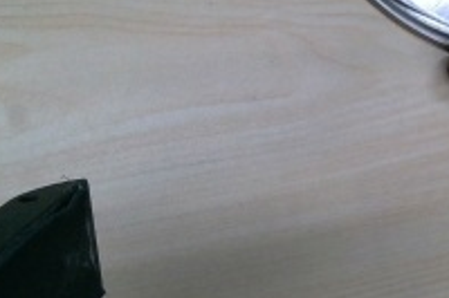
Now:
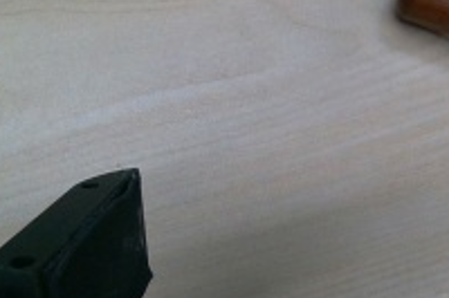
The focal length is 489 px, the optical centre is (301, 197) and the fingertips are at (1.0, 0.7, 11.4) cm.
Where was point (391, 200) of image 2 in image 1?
[400, 221]
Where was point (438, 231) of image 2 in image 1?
[442, 253]
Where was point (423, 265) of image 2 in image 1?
[426, 283]
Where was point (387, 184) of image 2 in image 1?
[397, 207]
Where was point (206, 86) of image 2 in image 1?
[237, 106]
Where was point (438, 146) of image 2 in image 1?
[443, 176]
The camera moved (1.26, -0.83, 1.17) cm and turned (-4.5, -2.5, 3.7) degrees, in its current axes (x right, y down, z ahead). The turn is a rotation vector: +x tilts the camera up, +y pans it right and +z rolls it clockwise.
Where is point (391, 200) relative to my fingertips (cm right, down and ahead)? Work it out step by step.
Same point in image 1: (400, 221)
Lens distortion: small
Corrected for the turn = (400, 221) rotated by (4.5, 2.5, -3.7) degrees = (423, 175)
Parallax in x = 423 - 391 = 32 px
Pixels from centre = 423 - 301 = 122 px
Depth = (focal length * move right - pixels from centre * move ahead) / parallax = (489 * 1.26 - 122 * 1.17) / 32 = (616.14 - 142.74) / 32 = 473.4 / 32 = 14.8 cm
Right of the camera = (x - centre x) * depth / focal length = (391 - 301) * 14.8 / 489 = 2.7 cm
Down from the camera = (y - centre y) * depth / focal length = (200 - 197) * 14.8 / 489 = 0.1 cm
Offset = (right, down, depth) - fingertips = (2.7, 0.1, 14.8) - (1.0, 0.7, 11.4) = (1.7, -0.6, 3.4) cm
Between the fingers? no
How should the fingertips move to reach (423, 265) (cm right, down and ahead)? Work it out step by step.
Same point in image 1: (426, 283)
Lens distortion: small
Corrected for the turn = (426, 283) rotated by (4.5, 2.5, -3.7) degrees = (452, 236)
Parallax in x = 452 - 423 = 29 px
Pixels from centre = 452 - 301 = 151 px
Depth = (focal length * move right - pixels from centre * move ahead) / parallax = (489 * 1.26 - 151 * 1.17) / 29 = (616.14 - 176.67) / 29 = 439.47 / 29 = 15.2 cm
Right of the camera = (x - centre x) * depth / focal length = (423 - 301) * 15.2 / 489 = 3.8 cm
Down from the camera = (y - centre y) * depth / focal length = (265 - 197) * 15.2 / 489 = 2.1 cm
Offset = (right, down, depth) - fingertips = (3.8, 2.1, 15.2) - (1.0, 0.7, 11.4) = (2.8, 1.4, 3.8) cm
Between the fingers? no
